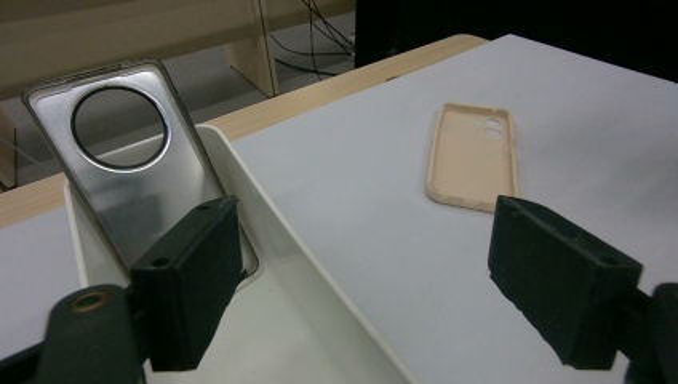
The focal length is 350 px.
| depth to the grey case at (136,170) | 0.225 metres |
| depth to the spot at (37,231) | 0.310 metres |
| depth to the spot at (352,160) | 0.369 metres |
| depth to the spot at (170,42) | 1.442 metres |
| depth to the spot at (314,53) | 2.186 metres |
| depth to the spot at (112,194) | 0.217 metres |
